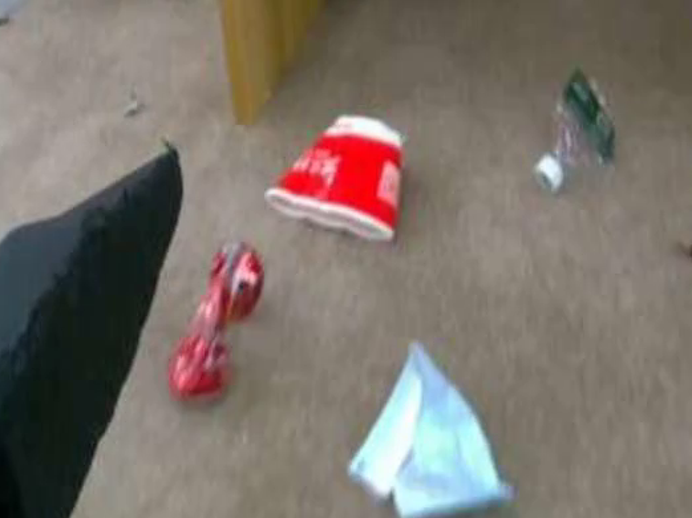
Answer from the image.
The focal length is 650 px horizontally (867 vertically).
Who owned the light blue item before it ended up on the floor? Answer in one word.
Unknown
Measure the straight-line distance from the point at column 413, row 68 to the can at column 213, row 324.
I'd say 48.0 cm.
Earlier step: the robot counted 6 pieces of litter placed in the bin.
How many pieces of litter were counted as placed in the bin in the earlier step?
The earlier step counted 6 pieces of litter placed in the bin.
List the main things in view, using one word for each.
Cup, can, bottle, mask, gripper, furniture
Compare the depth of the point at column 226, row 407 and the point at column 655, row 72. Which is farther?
Farther: the point at column 655, row 72
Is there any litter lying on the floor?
Yes, several pieces of litter are lying on the floor.
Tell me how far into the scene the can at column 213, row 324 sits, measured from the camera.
Its depth is about 59.0 cm.
